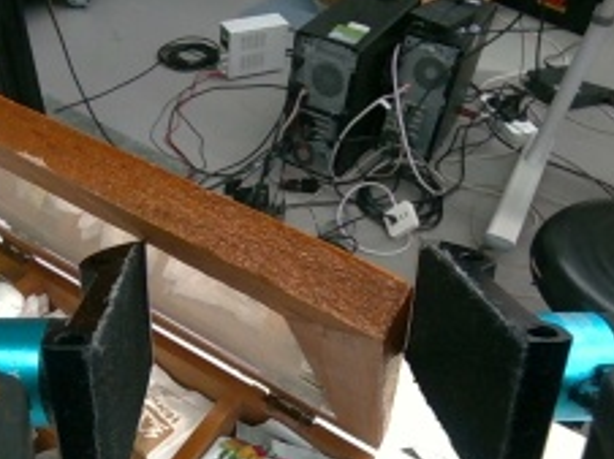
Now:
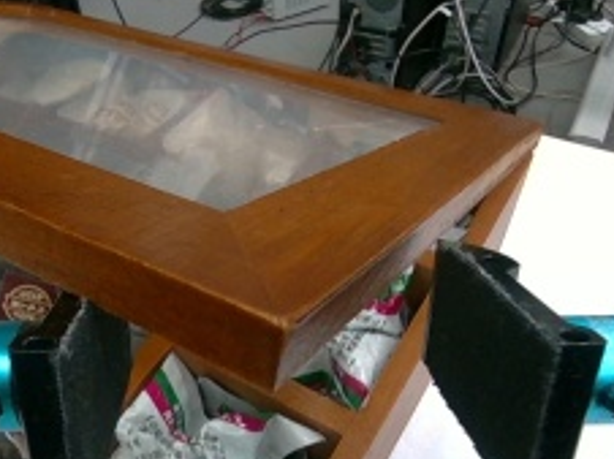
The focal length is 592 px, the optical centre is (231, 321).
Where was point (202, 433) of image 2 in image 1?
out of view
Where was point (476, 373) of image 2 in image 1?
on the gripper
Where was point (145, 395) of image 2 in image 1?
out of view
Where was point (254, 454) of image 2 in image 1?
out of view
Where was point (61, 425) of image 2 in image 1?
on the gripper
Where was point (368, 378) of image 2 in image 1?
out of view
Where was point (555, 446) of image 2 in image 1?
on the gripper
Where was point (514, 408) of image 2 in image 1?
on the gripper
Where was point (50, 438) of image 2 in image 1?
on the gripper
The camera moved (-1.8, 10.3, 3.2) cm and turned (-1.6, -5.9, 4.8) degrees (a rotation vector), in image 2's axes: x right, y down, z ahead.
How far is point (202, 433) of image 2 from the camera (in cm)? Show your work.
In image 1: out of view, so can't triangulate
Depth by eye ~ 15.8 cm
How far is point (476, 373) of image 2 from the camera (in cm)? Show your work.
In image 1: it moves with the camera, so can't triangulate
Depth by eye ~ 8.8 cm
